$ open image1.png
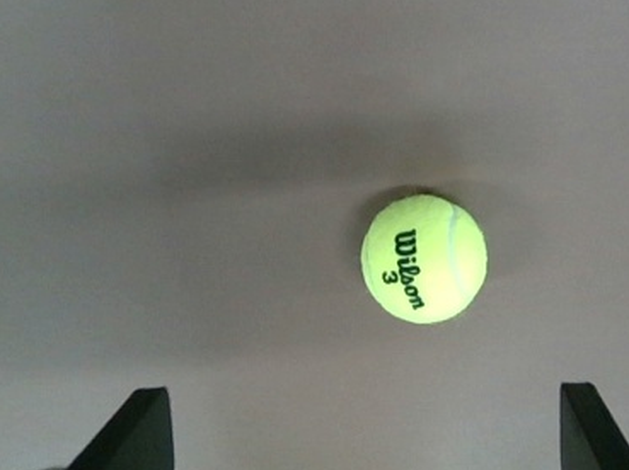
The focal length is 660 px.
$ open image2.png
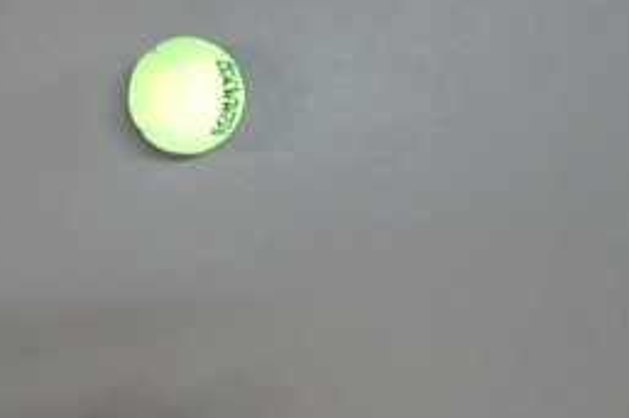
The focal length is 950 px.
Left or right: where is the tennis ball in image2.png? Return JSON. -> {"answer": "left"}
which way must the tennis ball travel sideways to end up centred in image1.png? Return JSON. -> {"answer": "left"}
